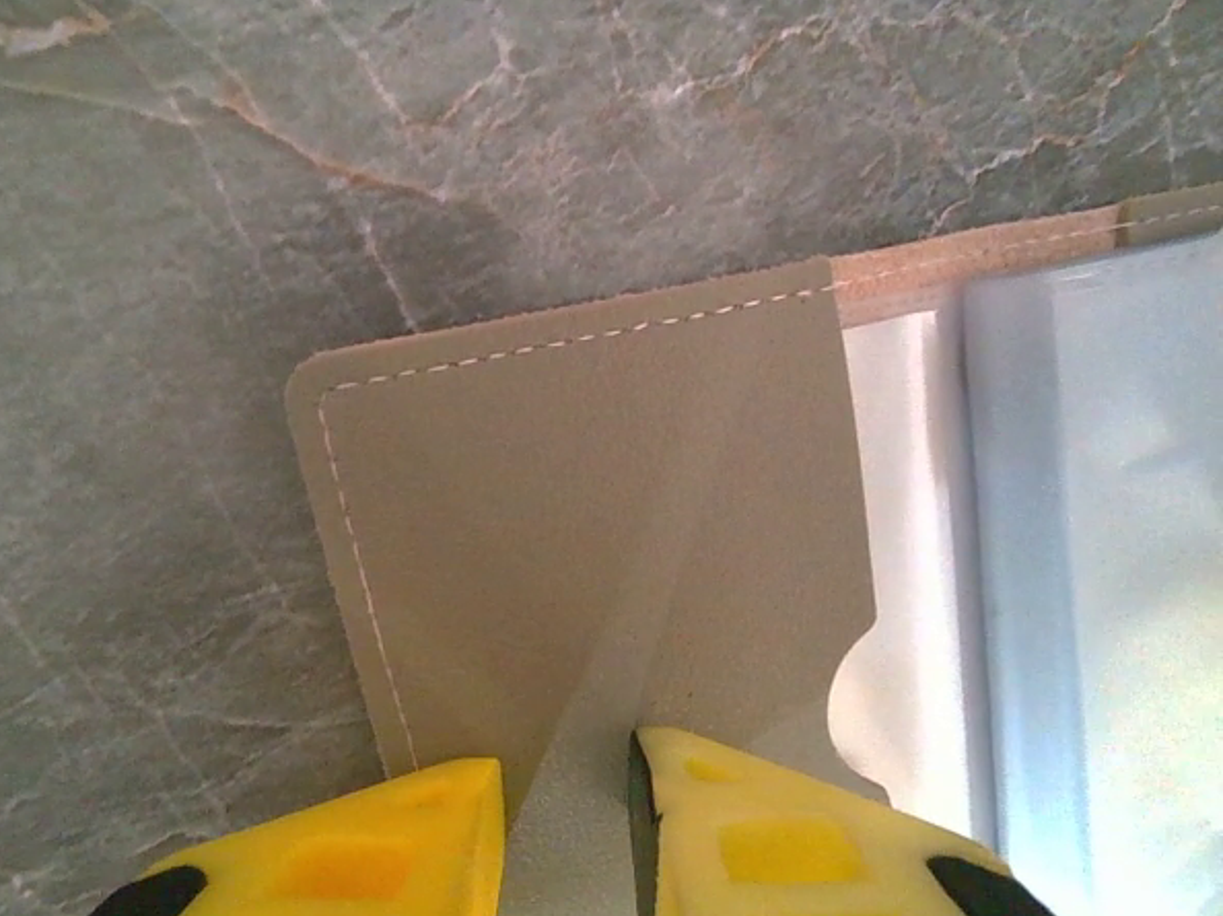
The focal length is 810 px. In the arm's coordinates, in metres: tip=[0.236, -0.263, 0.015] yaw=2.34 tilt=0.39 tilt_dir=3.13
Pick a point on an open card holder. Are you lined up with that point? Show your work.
Open card holder: pixel (585, 534)
Going straight down, the gripper lands at: (563, 769)
Error right in the image ≈ 0.004 m
Error up in the image ≈ 0.028 m
Image right, in the arm's axes = (cos(yaw), sin(yaw)) = (cos(2.34), sin(2.34)) = (-0.696, 0.718)
Image up, in the arm's axes = (-sin(yaw), cos(yaw)) = (-0.718, -0.696)
Move = error right × image right + error up × image up = 0.004 × (-0.696, 0.718) + 0.028 × (-0.718, -0.696) = (-0.023, -0.017) m
New position = tip + move = (0.236, -0.263) + (-0.023, -0.017) = (0.213, -0.280) m
Length of the move = √((-0.023)² + (-0.017)²) = 0.029 m
Lined up (within 0.02 m)? 0.029 ≥ 0.02, so no
